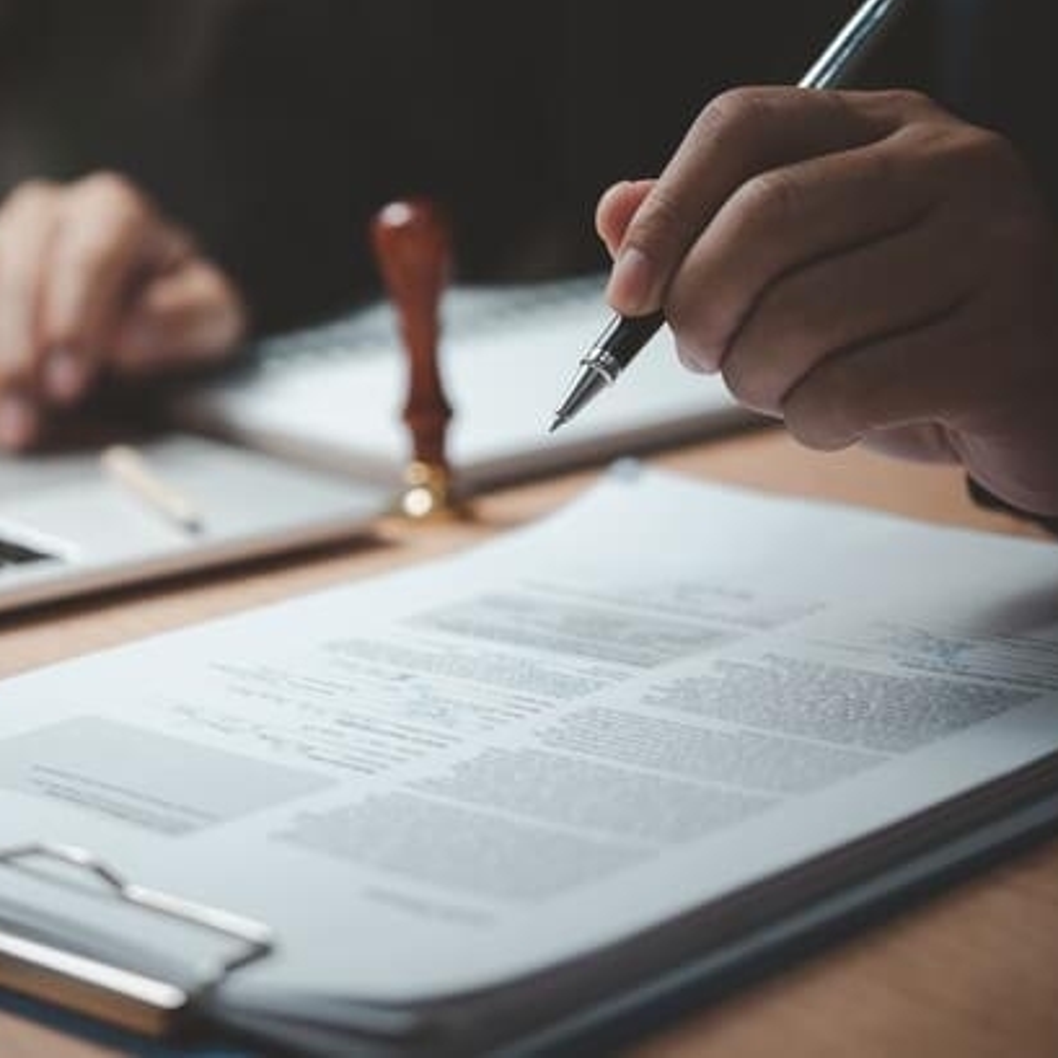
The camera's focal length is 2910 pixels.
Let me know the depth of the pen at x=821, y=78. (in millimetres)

612

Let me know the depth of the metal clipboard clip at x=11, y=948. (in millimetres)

484

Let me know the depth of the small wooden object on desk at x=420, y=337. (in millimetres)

745

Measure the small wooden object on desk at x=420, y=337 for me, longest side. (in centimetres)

8.1

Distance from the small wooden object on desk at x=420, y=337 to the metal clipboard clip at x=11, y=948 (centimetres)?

29.5

